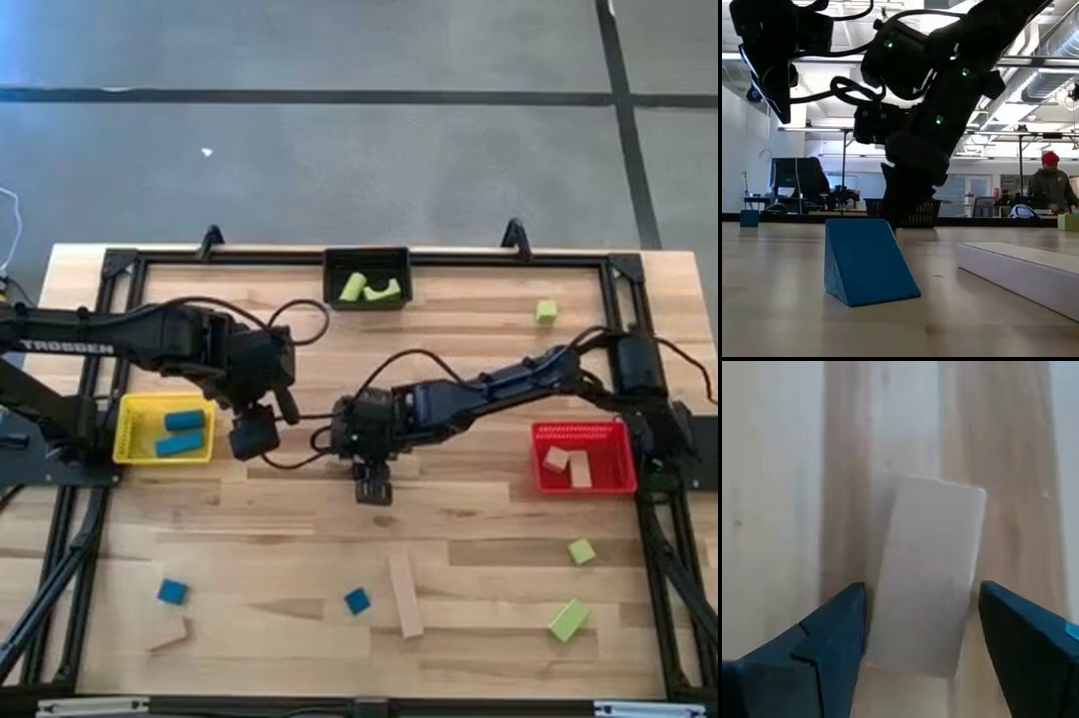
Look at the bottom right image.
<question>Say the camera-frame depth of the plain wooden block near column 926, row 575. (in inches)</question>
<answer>4.3 in</answer>
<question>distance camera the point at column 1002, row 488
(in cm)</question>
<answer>11.9 cm</answer>
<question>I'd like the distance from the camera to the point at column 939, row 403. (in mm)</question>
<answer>123 mm</answer>
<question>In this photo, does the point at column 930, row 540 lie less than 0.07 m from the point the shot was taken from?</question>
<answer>no</answer>
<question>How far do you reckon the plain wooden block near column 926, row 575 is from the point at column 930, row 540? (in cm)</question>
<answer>1.2 cm</answer>
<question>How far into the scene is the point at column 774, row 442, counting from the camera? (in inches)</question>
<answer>4.7 in</answer>
